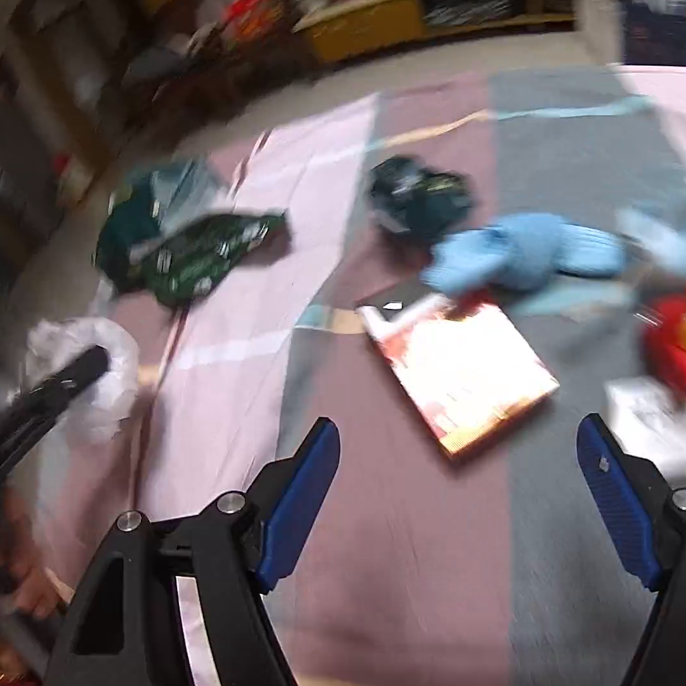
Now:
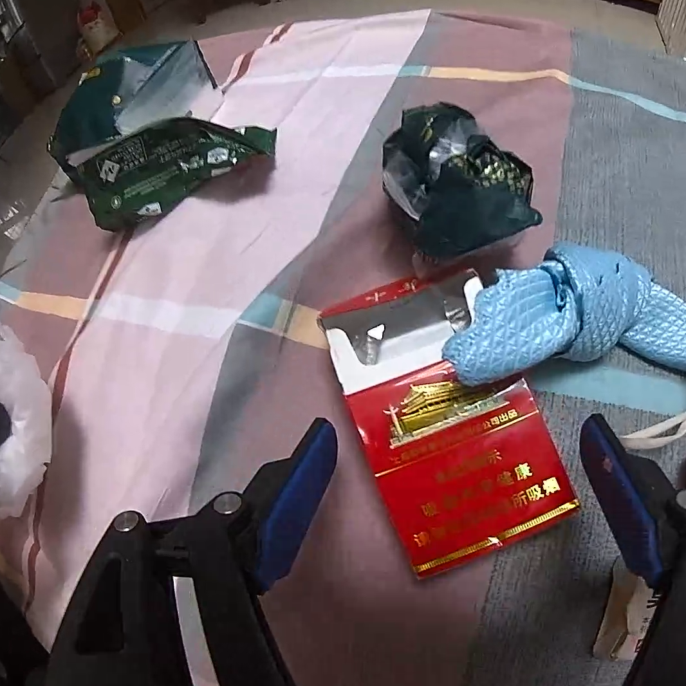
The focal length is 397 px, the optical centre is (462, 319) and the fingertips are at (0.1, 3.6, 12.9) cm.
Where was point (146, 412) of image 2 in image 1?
[230, 413]
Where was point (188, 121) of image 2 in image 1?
[216, 216]
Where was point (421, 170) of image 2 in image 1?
[397, 200]
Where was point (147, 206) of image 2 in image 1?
[200, 283]
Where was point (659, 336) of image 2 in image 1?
[588, 258]
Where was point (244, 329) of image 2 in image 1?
[300, 330]
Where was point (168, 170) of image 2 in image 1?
[211, 253]
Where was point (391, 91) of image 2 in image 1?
[365, 162]
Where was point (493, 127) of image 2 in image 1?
[441, 163]
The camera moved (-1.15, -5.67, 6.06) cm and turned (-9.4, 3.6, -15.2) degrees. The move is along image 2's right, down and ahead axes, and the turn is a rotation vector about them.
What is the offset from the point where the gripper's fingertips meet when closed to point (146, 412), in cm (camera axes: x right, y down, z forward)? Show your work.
Same point in image 1: (230, 413)
Lens distortion: too large to triangulate
Depth ≈ 13.7 cm
Right of the camera ≈ -14.7 cm
Down from the camera ≈ 4.4 cm
Offset = (right, down, depth) − fingertips = (-14.7, 4.4, 13.7) − (0.1, 3.6, 12.9) = (-14.8, 0.8, 0.8) cm
Between the fingers? no
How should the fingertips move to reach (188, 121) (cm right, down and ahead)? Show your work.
Same point in image 1: (216, 216)
Lens distortion: too large to triangulate
Depth ≈ 16.2 cm
Right of the camera ≈ -15.4 cm
Down from the camera ≈ -11.1 cm
Offset = (right, down, depth) − fingertips = (-15.4, -11.1, 16.2) − (0.1, 3.6, 12.9) = (-15.5, -14.7, 3.3) cm
Between the fingers? no
